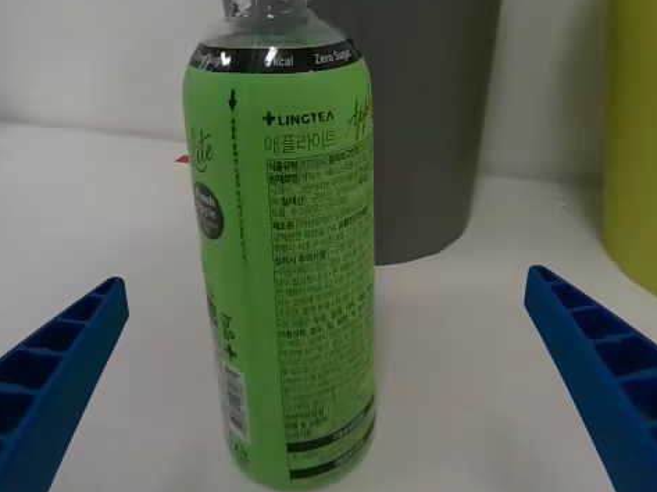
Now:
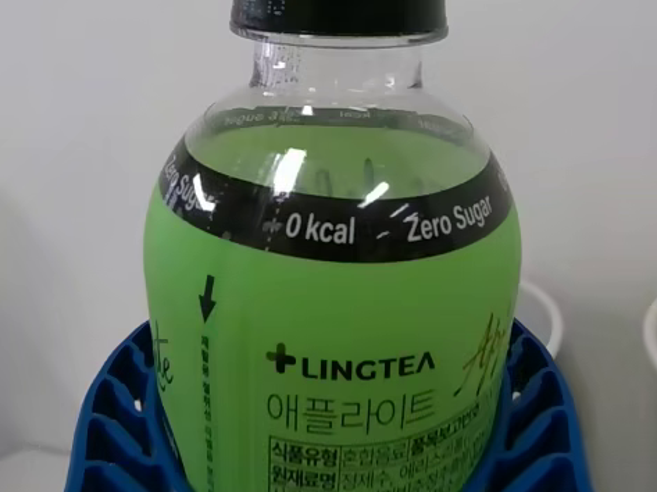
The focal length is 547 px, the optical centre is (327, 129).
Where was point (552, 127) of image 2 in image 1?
out of view
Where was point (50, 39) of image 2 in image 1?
out of view
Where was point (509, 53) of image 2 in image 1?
out of view
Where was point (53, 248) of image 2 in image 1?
out of view
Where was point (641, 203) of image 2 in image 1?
out of view
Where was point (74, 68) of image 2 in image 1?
out of view
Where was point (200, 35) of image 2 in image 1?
out of view
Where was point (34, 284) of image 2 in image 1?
out of view
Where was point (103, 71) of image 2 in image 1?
out of view
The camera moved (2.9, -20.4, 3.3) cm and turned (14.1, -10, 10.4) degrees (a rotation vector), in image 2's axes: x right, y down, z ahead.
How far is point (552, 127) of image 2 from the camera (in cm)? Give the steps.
Same point in image 1: out of view, so can't triangulate
Estimated depth ≈ 36.4 cm
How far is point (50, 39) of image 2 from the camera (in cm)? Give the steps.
Same point in image 1: out of view, so can't triangulate
Estimated depth ≈ 52.6 cm
